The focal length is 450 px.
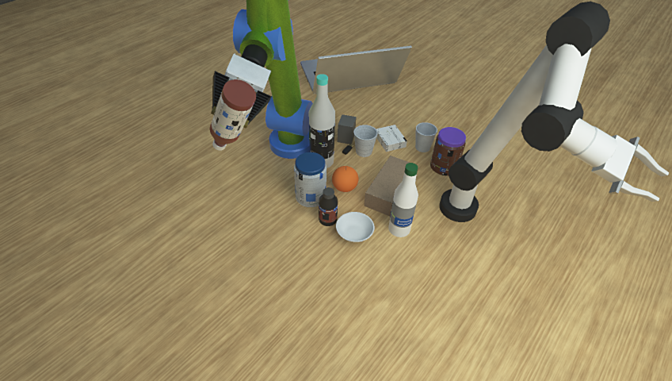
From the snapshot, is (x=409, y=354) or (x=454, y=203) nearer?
(x=409, y=354)

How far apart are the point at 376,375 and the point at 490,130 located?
605 mm

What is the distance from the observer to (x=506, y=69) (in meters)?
1.85

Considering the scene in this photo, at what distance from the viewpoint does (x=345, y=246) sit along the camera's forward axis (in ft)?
3.95

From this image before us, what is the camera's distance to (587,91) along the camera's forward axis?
68.87 inches

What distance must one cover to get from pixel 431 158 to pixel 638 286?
2.085 feet

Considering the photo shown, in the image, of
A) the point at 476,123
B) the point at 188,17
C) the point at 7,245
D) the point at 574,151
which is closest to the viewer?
the point at 574,151

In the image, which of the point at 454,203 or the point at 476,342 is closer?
the point at 476,342

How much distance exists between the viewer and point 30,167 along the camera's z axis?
137.5 centimetres

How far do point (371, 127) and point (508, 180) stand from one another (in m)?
0.45

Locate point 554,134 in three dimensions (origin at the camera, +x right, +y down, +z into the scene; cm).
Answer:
(39.7, -10.2, 82.7)

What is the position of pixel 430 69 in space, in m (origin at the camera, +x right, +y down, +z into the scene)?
(0.381, -0.486, 1.830)

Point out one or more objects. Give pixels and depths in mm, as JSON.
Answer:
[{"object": "bottle", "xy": [231, 113], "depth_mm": 908}, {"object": "jar", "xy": [310, 178], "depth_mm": 1207}, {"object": "cup", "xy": [363, 144], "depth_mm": 1406}, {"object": "box", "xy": [391, 138], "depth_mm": 1477}]

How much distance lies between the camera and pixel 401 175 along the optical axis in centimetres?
131.5

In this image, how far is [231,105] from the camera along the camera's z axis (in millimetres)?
891

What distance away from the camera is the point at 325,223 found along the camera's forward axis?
1.24 meters

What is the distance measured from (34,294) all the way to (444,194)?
1074 mm

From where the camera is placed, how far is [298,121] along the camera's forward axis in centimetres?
134.1
